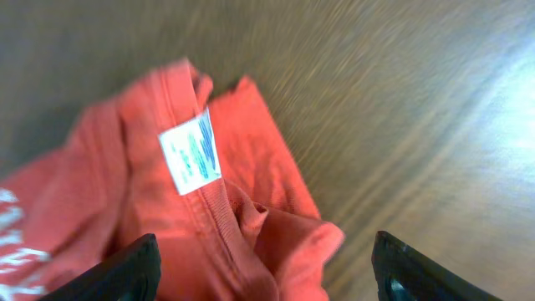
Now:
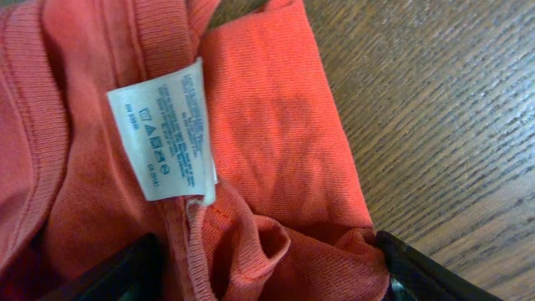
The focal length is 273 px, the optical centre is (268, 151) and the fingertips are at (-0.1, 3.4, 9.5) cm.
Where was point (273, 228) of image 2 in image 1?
[257, 204]
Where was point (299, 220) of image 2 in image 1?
[271, 202]
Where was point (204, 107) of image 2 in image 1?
[212, 136]
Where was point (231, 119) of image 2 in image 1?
[224, 149]
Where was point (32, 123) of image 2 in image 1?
[107, 169]
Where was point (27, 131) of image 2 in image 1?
[104, 173]
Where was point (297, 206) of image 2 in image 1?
[268, 195]
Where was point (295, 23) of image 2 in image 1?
[253, 95]
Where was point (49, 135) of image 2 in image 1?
[117, 172]
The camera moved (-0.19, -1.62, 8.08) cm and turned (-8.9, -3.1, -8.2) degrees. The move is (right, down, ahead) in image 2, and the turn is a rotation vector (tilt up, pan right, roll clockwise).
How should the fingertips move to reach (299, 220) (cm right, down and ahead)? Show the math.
In image 1: (271, 202)
Lens distortion: small
Without the rotation = (271, 202) rotated by (8.9, 3.1, 8.2) degrees = (281, 160)
Parallax in y = 160 - 220 = -60 px
Pixels from centre = 160 - 151 = 9 px
Depth = (focal length * move down - pixels from centre * move ahead) / parallax = (273 * (-1.62) - 9 * 8.08) / (-60) = (-442.26 - 72.72) / (-60) = -514.98 / (-60) = 8.6 cm
Right of the camera = (x - centre x) * depth / focal length = (299 - 268) * 8.6 / 273 = 1.0 cm
Down from the camera = (y - centre y) * depth / focal length = (220 - 151) * 8.6 / 273 = 2.2 cm
From the fingertips = (right, down, depth) - fingertips = (1.0, 2.2, 8.6) - (-0.1, 3.4, 9.5) = (1.1, -1.2, -0.9) cm
Between the fingers? maybe
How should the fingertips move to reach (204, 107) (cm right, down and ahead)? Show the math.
In image 1: (212, 136)
Lens distortion: small
Without the rotation = (212, 136) rotated by (8.9, 3.1, 8.2) degrees = (232, 86)
Parallax in x = 232 - 204 = 28 px
Pixels from centre = 232 - 268 = -36 px
Depth = (focal length * move right - pixels from centre * move ahead) / parallax = (273 * (-0.19) - (-36) * 8.08) / 28 = (-51.87 - (-290.88)) / 28 = 239.01 / 28 = 8.5 cm
Right of the camera = (x - centre x) * depth / focal length = (204 - 268) * 8.5 / 273 = -2.0 cm
Down from the camera = (y - centre y) * depth / focal length = (107 - 151) * 8.5 / 273 = -1.4 cm
From the fingertips = (right, down, depth) - fingertips = (-2.0, -1.4, 8.5) - (-0.1, 3.4, 9.5) = (-1.9, -4.8, -1.0) cm
Between the fingers? no
